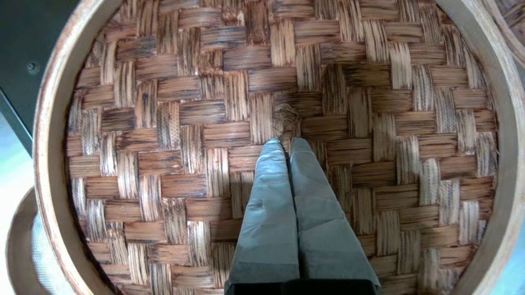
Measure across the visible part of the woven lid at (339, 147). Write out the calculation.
Real size ~ 24.4 cm
Edge pixels: (66, 147), (496, 147)
Size in pixels = 496 - 66 = 430 px
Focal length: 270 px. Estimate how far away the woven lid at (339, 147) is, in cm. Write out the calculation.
Depth = focal length * real size / size in pixels = 270 * 24.4 / 430 = 15.3 cm
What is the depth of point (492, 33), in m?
0.136
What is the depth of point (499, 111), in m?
0.143
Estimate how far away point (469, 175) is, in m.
0.147
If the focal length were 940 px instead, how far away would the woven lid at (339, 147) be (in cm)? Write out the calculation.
Depth = focal length * real size / size in pixels = 940 * 24.4 / 430 = 53.3 cm
